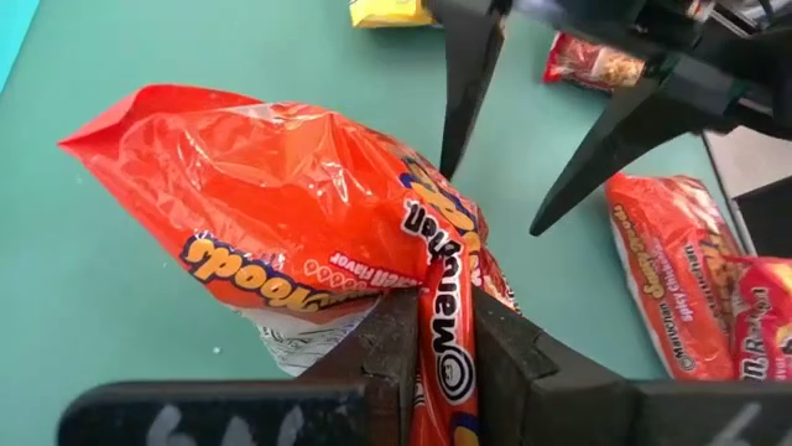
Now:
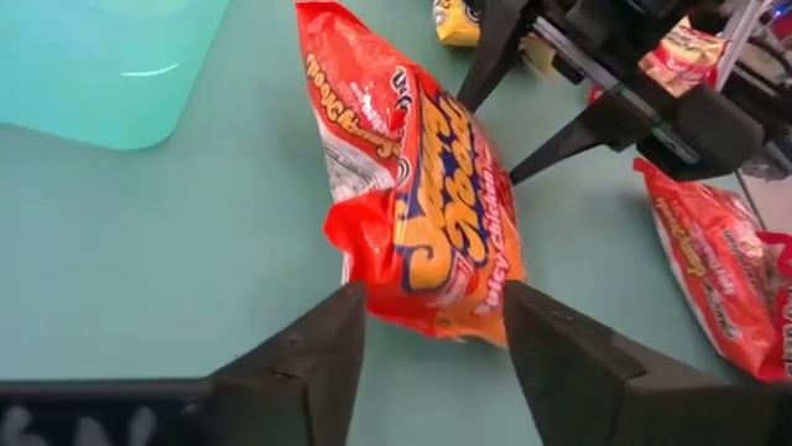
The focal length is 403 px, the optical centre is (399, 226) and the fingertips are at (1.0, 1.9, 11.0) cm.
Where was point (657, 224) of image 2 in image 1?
[615, 234]
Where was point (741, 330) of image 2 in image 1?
[697, 361]
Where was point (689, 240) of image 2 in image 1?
[648, 257]
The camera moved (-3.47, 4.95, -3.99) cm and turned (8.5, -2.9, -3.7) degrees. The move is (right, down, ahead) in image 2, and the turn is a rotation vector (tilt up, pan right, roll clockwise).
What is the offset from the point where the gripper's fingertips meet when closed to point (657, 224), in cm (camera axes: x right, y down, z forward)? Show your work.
In image 1: (615, 234)
Lens distortion: small
With the camera's turn undone = (615, 234) rotated by (-8.5, 2.9, 3.7) degrees = (643, 311)
Shift in y = 311 − 224 = 87 px
Pixels from centre = 311 − 226 = 85 px
Depth = (focal length × move down − pixels from centre × move ahead) ÷ shift = (403 × 4.95 − 85 × (-3.99)) ÷ 87 = (1994.85 − (-339.15)) ÷ 87 = 2334 ÷ 87 = 26.8 cm
Right of the camera ≈ 17.4 cm
Down from the camera ≈ -0.1 cm
Offset = (right, down, depth) − fingertips = (17.4, -0.1, 26.8) − (1.0, 1.9, 11.0) = (16.4, -2.0, 15.8) cm
Between the fingers? no
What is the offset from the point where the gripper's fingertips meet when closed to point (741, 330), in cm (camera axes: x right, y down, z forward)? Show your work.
In image 1: (697, 361)
Lens distortion: small
With the camera's turn undone = (697, 361) rotated by (-8.5, 2.9, 3.7) degrees = (740, 461)
Shift in y = 461 − 330 = 131 px
Pixels from centre = 461 − 226 = 235 px
Depth = (focal length × move down − pixels from centre × move ahead) ÷ shift = (403 × 4.95 − 235 × (-3.99)) ÷ 131 = (1994.85 − (-937.65)) ÷ 131 = 2932.5 ÷ 131 = 22.4 cm
Right of the camera ≈ 19.3 cm
Down from the camera ≈ 5.8 cm
Offset = (right, down, depth) − fingertips = (19.3, 5.8, 22.4) − (1.0, 1.9, 11.0) = (18.3, 3.9, 11.4) cm
Between the fingers? no
